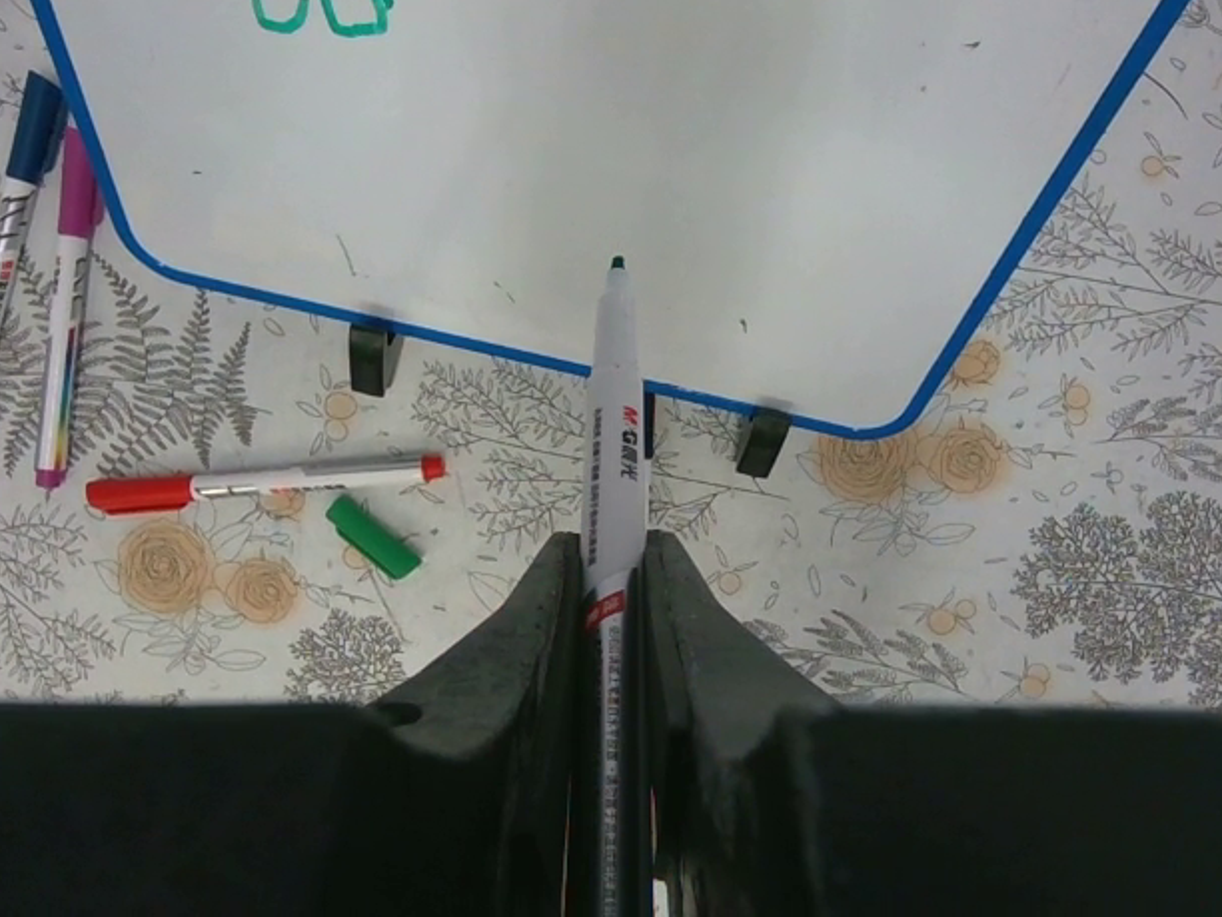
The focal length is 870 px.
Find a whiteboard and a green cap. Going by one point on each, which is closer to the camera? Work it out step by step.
Whiteboard: at (799, 128), depth: about 23.9 cm
Green cap: at (364, 536), depth: about 34.4 cm
Comparison: 23.9 < 34.4
Closer to the camera: whiteboard
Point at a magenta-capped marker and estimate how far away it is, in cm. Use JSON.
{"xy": [76, 202], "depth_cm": 33.3}
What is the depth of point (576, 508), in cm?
35.1
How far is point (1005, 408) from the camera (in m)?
0.351
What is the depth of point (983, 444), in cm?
35.2
